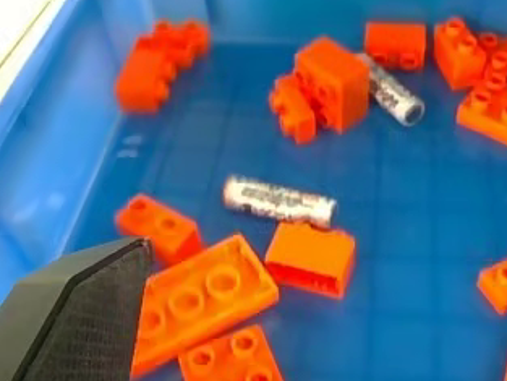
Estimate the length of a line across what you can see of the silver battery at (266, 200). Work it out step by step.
Real size ≈ 4.7 cm
Opposite edges: (224, 190), (333, 216)
Size in the image = √((333 − 224)² + (216 − 190)²) = 112 px
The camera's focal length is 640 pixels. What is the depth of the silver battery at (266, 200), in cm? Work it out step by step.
Depth = focal length × real size ÷ size in the image = 640 × 4.7 ÷ 112 = 26.9 cm
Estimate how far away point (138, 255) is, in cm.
9.5
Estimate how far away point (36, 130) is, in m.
0.241
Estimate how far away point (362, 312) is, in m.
0.236
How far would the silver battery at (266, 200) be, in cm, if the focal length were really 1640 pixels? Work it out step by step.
Depth = focal length × real size ÷ size in the image = 1640 × 4.7 ÷ 112 = 68.8 cm
